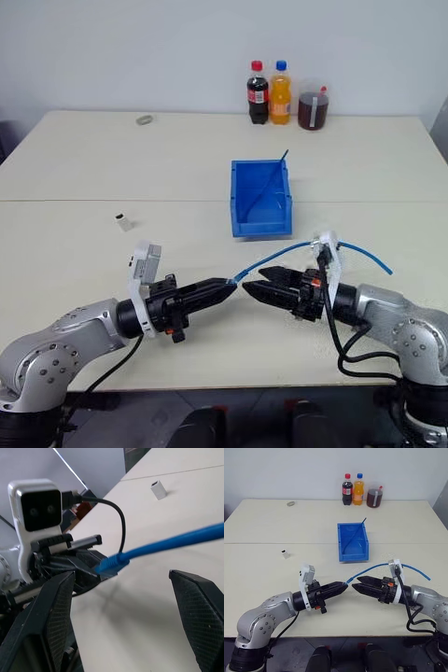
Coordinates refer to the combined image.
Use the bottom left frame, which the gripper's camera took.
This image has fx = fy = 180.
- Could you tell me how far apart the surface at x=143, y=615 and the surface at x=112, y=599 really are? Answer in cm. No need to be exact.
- 7 centimetres
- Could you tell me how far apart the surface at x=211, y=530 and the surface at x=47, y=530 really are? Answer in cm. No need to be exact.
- 16 centimetres
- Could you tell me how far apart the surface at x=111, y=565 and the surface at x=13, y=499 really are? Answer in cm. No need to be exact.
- 12 centimetres
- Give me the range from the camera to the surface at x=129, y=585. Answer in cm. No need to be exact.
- 28 centimetres
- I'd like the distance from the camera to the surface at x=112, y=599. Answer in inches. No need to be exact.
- 11 inches
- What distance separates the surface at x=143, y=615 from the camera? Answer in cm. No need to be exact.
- 23 centimetres
